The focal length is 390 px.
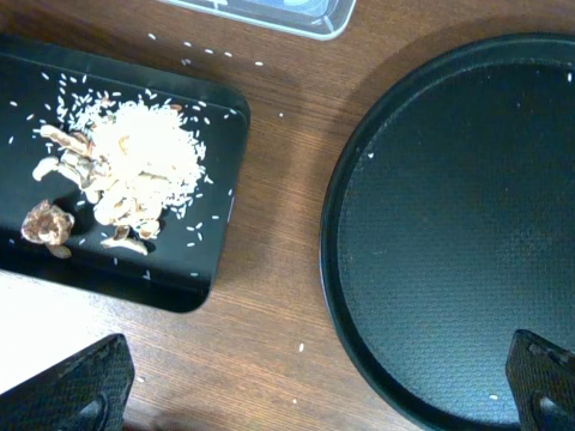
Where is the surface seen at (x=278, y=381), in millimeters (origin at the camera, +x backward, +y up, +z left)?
(-358, -152, 8)

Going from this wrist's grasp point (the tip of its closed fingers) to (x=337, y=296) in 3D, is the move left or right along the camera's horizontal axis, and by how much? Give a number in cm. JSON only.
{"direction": "right", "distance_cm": 3.6}

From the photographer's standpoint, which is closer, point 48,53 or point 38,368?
point 48,53

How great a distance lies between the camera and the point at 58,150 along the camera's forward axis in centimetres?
36.9

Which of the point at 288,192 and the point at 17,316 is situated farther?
the point at 17,316

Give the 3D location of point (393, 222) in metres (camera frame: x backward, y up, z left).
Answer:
(-0.341, -0.006, -0.095)

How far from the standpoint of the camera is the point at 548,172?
32.6 centimetres

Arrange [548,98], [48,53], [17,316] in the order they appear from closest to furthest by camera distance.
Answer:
1. [548,98]
2. [48,53]
3. [17,316]

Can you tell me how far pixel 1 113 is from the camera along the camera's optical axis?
37.3cm

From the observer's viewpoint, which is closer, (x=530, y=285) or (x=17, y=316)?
(x=530, y=285)

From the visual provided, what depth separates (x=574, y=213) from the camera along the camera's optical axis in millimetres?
324

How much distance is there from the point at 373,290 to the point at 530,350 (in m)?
0.27

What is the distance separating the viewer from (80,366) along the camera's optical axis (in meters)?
0.08

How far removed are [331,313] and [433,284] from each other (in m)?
0.10

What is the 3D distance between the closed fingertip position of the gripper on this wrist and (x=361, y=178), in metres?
0.26

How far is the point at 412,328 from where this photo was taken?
343 mm

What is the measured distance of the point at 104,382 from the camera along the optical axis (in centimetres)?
8.7

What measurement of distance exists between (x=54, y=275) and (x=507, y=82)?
432 mm

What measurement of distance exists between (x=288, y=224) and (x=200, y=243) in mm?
81

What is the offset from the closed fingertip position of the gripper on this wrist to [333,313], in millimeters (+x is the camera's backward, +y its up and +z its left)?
(-239, -50, -32)

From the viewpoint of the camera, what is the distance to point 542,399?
77 millimetres

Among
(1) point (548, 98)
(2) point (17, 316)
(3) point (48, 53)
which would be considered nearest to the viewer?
(1) point (548, 98)

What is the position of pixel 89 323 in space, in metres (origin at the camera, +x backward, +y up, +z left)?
(-0.375, -0.100, 0.182)

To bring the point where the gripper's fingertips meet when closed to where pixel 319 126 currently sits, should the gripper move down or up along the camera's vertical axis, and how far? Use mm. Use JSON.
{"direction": "up", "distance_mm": 114}

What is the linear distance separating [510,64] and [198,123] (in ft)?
0.93

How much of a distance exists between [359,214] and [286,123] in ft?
0.34

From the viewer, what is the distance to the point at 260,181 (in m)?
0.35
